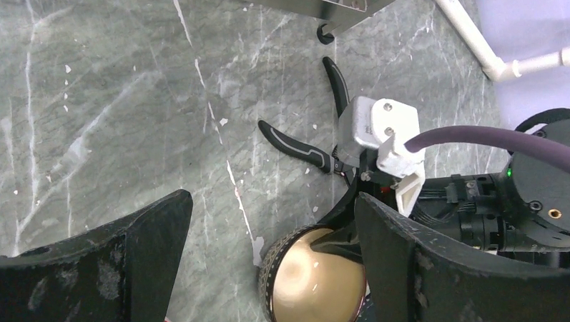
### Compute the depth of pixel x=148, y=122 in camera coordinates. I need it in millimetres.
Around 261 mm.

### what is distance of pixel x=327, y=180 to the camera
I need it in millimetres.
Close to 364 mm.

### Please compute the straight-line distance between pixel x=327, y=180 and pixel x=3, y=66. I need it in millimetres.
302 mm

### Looking at this photo, what's the depth of pixel x=476, y=259, in millimetres?
The camera is 70 mm from pixel x=476, y=259.

### Distance of pixel x=104, y=61 from the lens, in millimetres?
Somewhere near 245 mm.

### What distance is pixel x=3, y=66 from the camera at, in millimetres?
211 mm or so.

